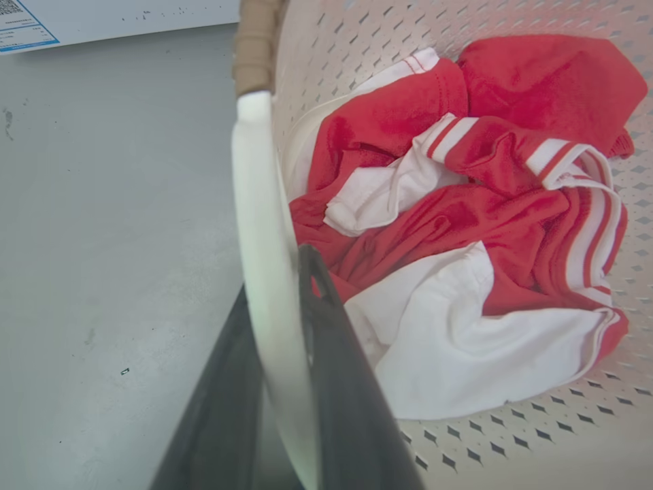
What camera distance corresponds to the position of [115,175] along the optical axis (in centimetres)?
39.1

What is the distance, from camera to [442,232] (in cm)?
20.1

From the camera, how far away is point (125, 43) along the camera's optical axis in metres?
0.389

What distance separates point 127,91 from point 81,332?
30.5cm

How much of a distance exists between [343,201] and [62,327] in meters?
0.392

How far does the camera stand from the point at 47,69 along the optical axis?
370 mm

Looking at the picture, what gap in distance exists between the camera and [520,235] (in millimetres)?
200

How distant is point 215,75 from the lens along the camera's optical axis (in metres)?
0.415

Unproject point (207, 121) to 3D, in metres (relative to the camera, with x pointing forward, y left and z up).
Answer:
(0.414, 0.152, 0.159)

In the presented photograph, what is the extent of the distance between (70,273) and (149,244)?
0.102 meters

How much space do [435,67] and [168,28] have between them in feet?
1.084

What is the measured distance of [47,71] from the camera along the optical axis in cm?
37.0

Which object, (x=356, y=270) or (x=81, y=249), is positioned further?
(x=81, y=249)

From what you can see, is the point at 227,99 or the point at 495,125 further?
the point at 227,99

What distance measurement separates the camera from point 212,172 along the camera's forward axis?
0.415 meters

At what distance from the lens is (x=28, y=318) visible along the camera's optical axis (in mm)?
372

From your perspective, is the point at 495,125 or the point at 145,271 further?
the point at 145,271

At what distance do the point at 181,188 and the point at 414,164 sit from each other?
0.309 metres

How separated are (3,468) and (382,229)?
1.418ft

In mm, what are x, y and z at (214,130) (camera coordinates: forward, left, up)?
(416, 144, 148)

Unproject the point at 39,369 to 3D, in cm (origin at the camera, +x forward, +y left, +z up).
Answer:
(37.3, 34.8, -15.3)
